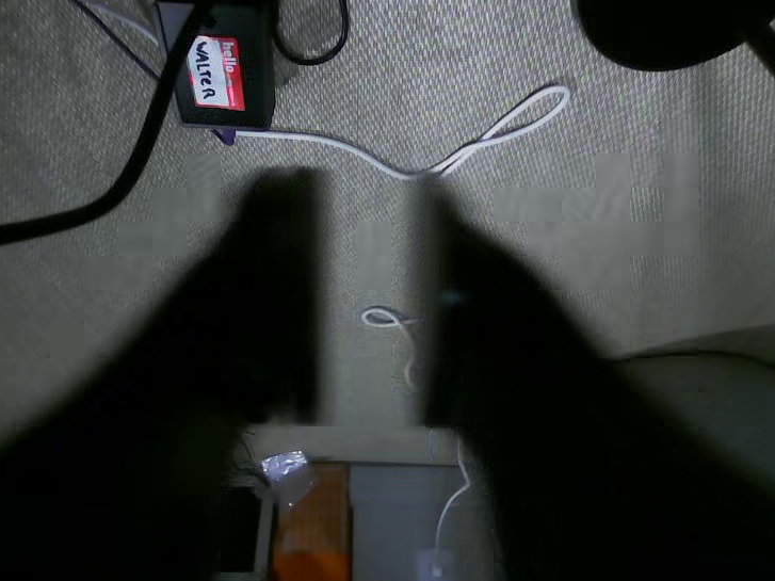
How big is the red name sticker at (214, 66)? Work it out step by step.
Physical span ≈ 6.9 cm
Endpoints: (212, 36), (218, 106)
Span in pixels = sqrt((218 - 212)^2 + (106 - 36)^2) = 70 px
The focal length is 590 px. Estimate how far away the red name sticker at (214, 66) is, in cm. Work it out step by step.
Distance = focal length * physical span / span in pixels = 590 * 6.9 / 70 = 58.2 cm
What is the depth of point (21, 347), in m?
1.030
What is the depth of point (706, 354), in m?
1.060
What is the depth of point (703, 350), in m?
1.046
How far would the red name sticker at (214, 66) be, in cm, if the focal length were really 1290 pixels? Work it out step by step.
Distance = focal length * physical span / span in pixels = 1290 * 6.9 / 70 = 127.2 cm
